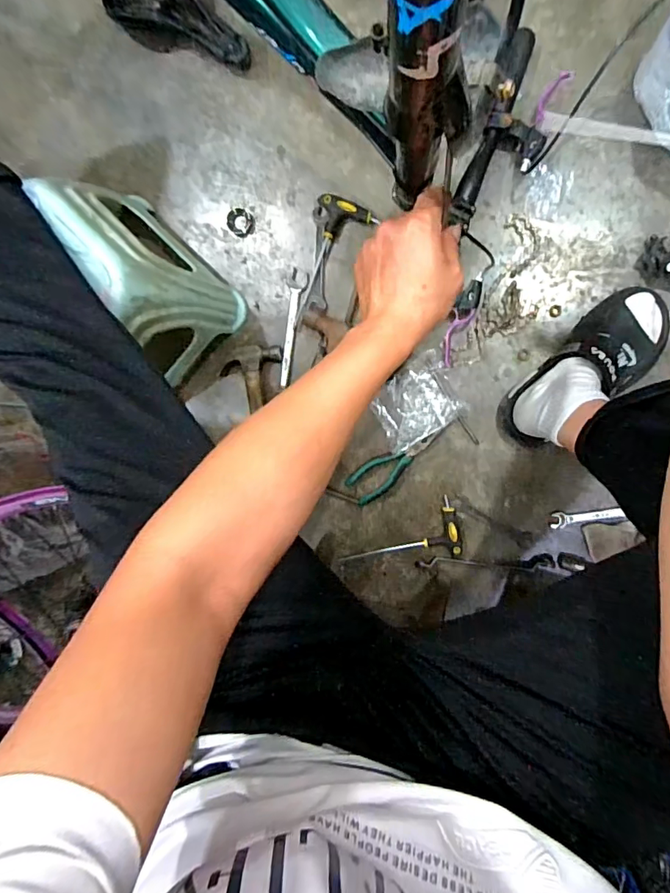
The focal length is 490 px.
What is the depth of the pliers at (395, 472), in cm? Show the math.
Opposite edges: (348, 487), (438, 432)
Actual size across the view ~ 16.9 cm
Size in the image = sqrt((438 - 348)**2 + (487 - 432)**2) = 105 px
Depth = focal length * actual size / size in the image = 490 * 16.9 / 105 = 78.9 cm
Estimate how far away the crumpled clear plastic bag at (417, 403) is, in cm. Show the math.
Opposite edges: (381, 428), (446, 370)
Actual size across the view ~ 13.5 cm
Size in the image = sqrt((446 - 381)**2 + (428 - 370)**2) = 87 px
Depth = focal length * actual size / size in the image = 490 * 13.5 / 87 = 76.0 cm
